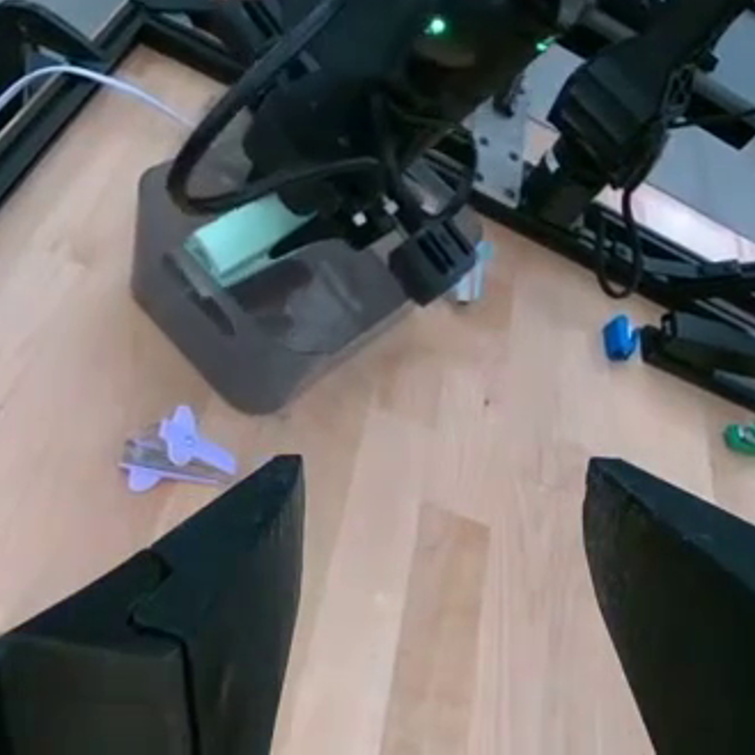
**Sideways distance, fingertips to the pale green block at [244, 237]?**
8.2 cm to the left

